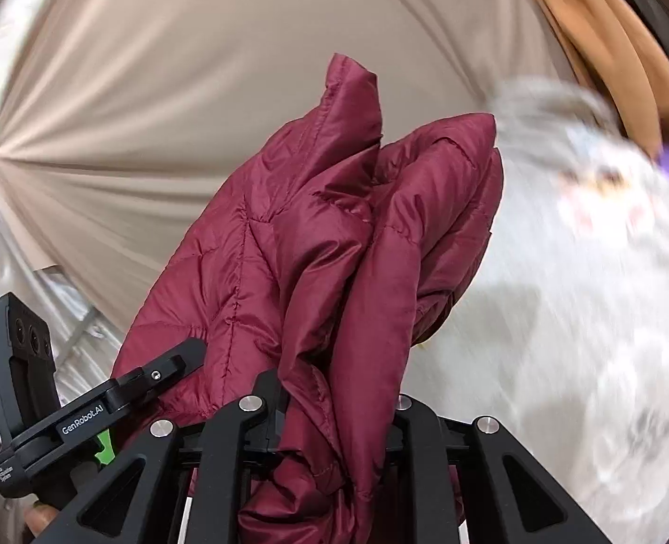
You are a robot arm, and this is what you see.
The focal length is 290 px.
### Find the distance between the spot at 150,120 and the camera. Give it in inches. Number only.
19.5

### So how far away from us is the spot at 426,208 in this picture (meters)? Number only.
0.094

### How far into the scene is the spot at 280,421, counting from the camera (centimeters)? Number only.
8.0

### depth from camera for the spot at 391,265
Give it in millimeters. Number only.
89

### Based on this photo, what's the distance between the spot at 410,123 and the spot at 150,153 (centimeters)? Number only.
59.8

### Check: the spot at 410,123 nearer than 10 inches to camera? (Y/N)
N

